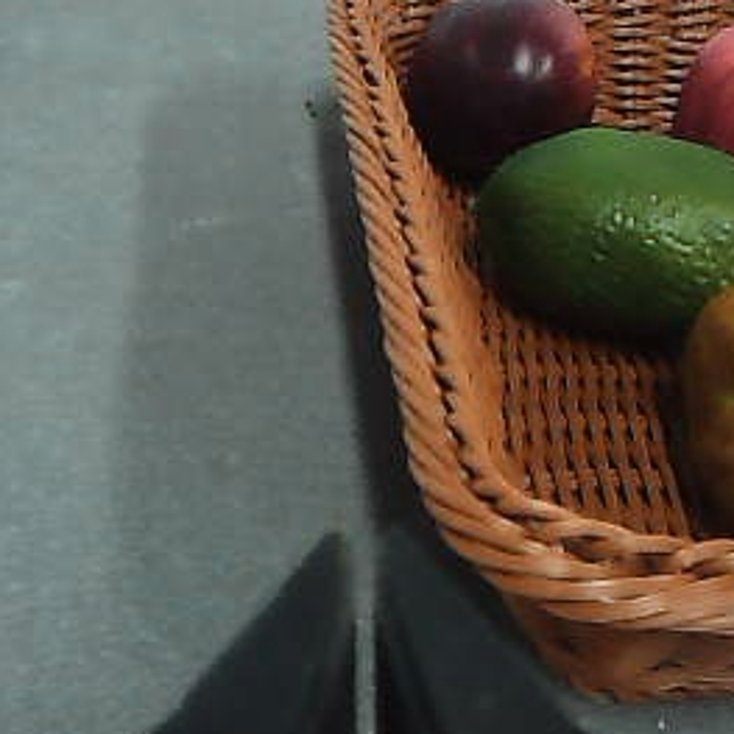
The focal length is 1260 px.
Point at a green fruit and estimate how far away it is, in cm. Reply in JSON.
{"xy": [609, 233], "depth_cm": 32.6}
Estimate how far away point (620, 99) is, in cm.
45.9
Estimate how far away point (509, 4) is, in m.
0.403
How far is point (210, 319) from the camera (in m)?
0.365
